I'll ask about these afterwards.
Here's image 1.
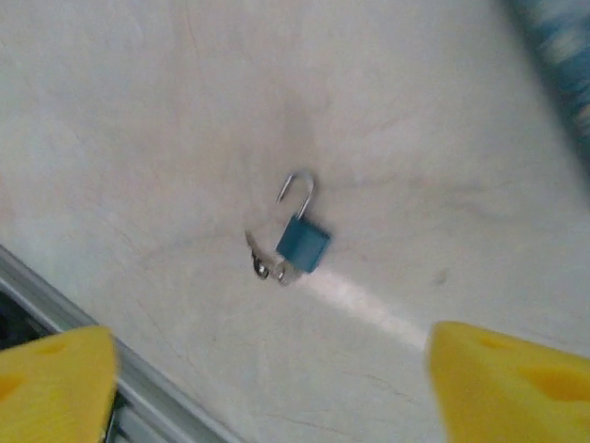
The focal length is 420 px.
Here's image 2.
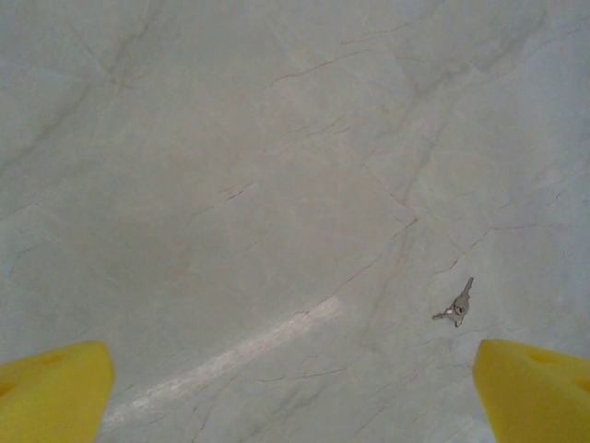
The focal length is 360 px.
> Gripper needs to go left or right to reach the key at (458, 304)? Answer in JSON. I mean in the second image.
{"answer": "right"}
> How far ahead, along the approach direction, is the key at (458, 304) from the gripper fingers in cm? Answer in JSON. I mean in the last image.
{"answer_cm": 14.9}
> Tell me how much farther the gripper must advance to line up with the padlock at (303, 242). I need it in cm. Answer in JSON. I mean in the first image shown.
{"answer_cm": 12.6}
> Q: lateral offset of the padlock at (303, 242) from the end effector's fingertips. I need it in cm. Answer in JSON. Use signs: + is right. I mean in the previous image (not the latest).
{"right_cm": 2.0}
